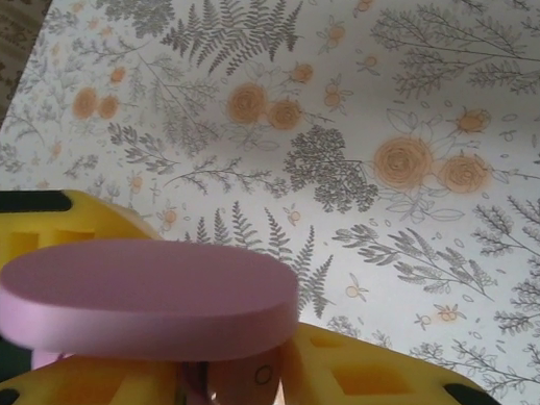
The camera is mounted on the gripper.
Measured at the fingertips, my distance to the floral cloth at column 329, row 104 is 28.3 centimeters.
